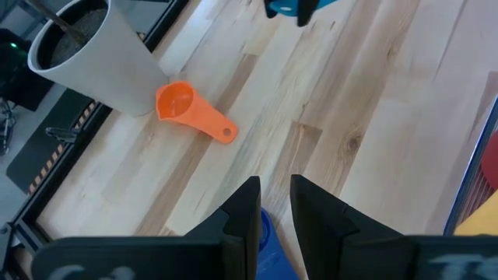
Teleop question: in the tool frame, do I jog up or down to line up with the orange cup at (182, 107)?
Go down.
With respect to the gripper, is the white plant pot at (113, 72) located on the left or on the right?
Left for the white plant pot at (113, 72).
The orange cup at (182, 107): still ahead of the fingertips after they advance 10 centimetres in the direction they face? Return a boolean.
true
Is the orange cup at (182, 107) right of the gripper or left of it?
Left, I think.
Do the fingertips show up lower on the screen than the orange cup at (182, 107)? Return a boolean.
True.
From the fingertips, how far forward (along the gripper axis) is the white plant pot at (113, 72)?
24.4 centimetres forward.
